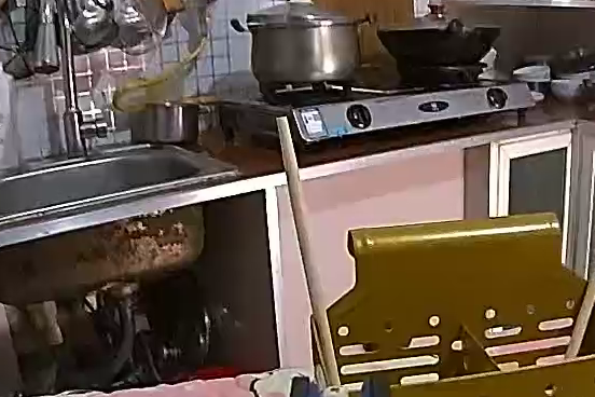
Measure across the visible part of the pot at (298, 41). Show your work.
Actual size ≈ 23.3 cm
Edges: (250, 42), (358, 35)
Apparent size = √((358 - 250)² + (42 - 35)²) = 108 px
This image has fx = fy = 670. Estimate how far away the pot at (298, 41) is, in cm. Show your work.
Distance from the camera = focal length × actual size / apparent size = 670 × 23.3 / 108 = 144.5 cm
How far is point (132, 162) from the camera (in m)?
1.335
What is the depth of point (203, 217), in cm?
128.8
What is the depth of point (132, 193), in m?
1.056
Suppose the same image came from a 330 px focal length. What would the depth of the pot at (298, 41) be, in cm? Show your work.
Distance from the camera = focal length × actual size / apparent size = 330 × 23.3 / 108 = 71.2 cm
